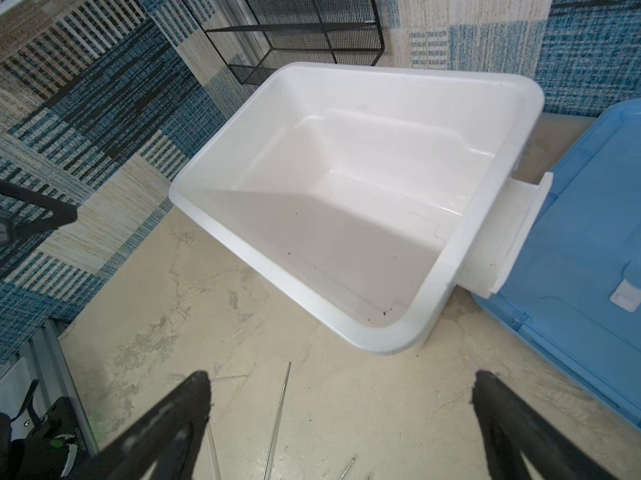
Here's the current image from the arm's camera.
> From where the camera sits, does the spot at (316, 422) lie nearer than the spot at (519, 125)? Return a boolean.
False
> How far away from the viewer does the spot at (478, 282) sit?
Approximately 16.7 cm.
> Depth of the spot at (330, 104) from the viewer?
Somewhere near 36.6 cm.
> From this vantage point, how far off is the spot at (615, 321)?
Close to 23.3 cm.
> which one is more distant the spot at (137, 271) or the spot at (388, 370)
It's the spot at (137, 271).
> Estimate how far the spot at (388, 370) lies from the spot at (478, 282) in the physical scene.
About 17.8 cm, straight-line.
